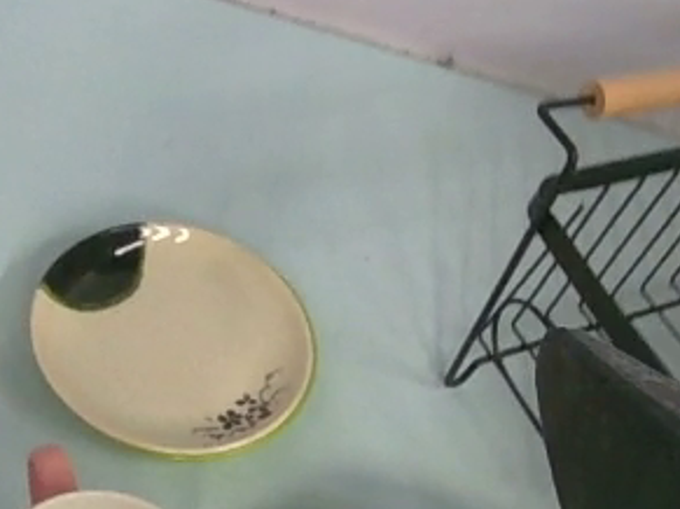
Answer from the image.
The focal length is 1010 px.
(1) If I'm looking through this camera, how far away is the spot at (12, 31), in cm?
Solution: It's about 68.6 cm away.
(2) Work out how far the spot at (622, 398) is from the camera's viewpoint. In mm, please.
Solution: Around 117 mm.
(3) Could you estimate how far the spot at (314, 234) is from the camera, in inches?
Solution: Roughly 25.0 in.
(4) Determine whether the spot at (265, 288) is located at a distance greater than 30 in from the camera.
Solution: no
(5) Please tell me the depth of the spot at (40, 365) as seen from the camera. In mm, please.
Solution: The spot at (40, 365) sits about 490 mm away.
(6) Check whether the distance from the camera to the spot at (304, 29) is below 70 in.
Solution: yes
